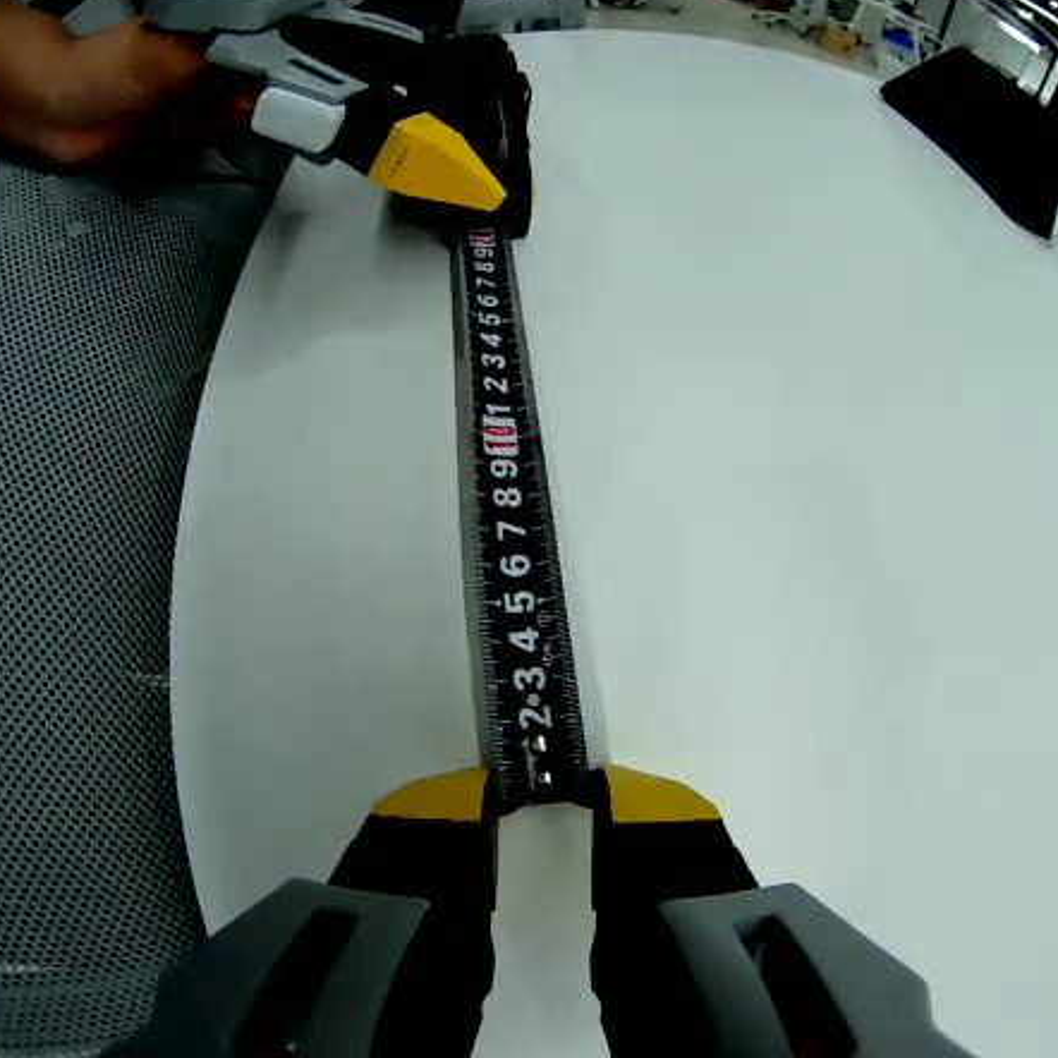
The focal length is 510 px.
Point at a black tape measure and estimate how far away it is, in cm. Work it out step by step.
Location: (518, 604)
Endpoints: (466, 521), (551, 512)
Apparent span = sqrt((551 - 466)**2 + (521 - 512)**2) = 85 px
Actual span ~ 2.2 cm
Depth = focal length * actual span / apparent span = 510 * 2.2 / 85 = 13.2 cm
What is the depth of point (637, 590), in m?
0.144
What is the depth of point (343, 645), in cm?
14.1
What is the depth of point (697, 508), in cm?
15.2
